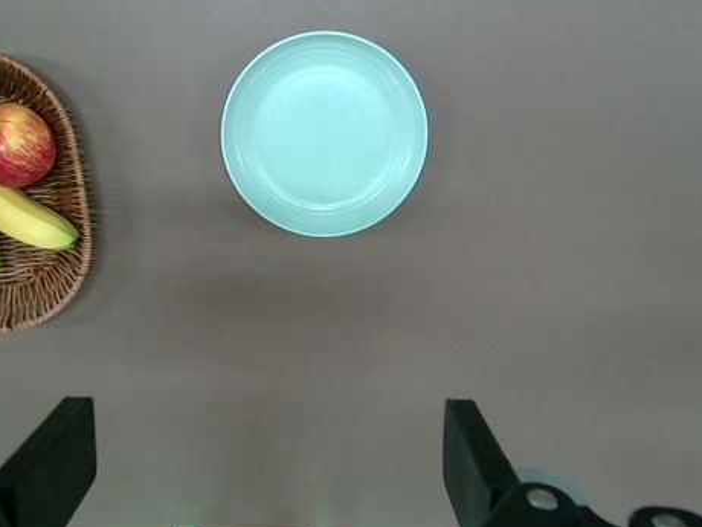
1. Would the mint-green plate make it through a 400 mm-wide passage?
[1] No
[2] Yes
2
